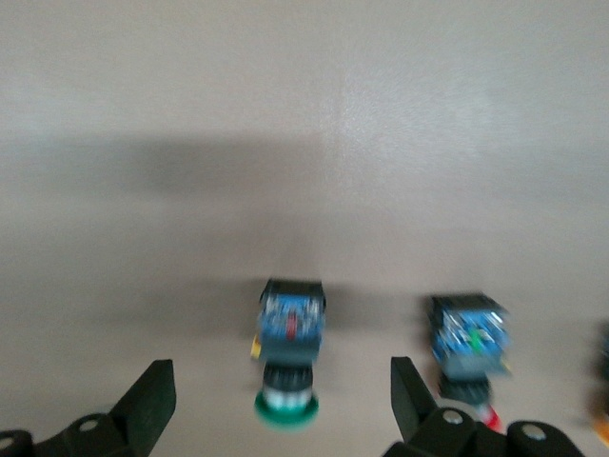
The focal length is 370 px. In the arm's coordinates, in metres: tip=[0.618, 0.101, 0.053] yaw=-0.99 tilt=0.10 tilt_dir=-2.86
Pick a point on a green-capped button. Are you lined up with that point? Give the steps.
Green-capped button: at (292, 319)
Where the gripper would land: (287, 333)
Offset right in the picture: about 0.002 m
Offset up in the picture: about 0.007 m
Picture right, in the arm's axes = (cos(yaw), sin(yaw)) = (cos(-0.99), sin(-0.99)) = (0.549, -0.836)
Picture up, in the arm's axes = (-sin(yaw), cos(yaw)) = (0.836, 0.549)
Move = offset right * picture right + offset up * picture up = 0.002 * (0.549, -0.836) + 0.007 * (0.836, 0.549) = (0.007, 0.002) m
Target = tip + move = (0.618, 0.101) + (0.007, 0.002) = (0.625, 0.103) m
Length of the move = sqrt(0.007^2 + 0.002^2) = 0.007 m
Lined up (within 0.02 m)? 0.007 < 0.02, so yes
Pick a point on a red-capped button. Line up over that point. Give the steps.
Red-capped button: at (466, 347)
Where the gripper would land: (287, 333)
Offset right in the picture: about 0.094 m
Offset up in the picture: about -0.009 m
Picture right, in the arm's axes = (cos(yaw), sin(yaw)) = (cos(-0.99), sin(-0.99)) = (0.549, -0.836)
Picture up, in the arm's axes = (-sin(yaw), cos(yaw)) = (0.836, 0.549)
Move = offset right * picture right + offset up * picture up = 0.094 * (0.549, -0.836) + (-0.009) * (0.836, 0.549) = (0.044, -0.084) m
Target = tip + move = (0.618, 0.101) + (0.044, -0.084) = (0.662, 0.017) m
Length of the move = sqrt(0.044^2 + (-0.084)^2) = 0.095 m
Lined up before moving (within 0.02 m)? 0.095 >= 0.02, so no
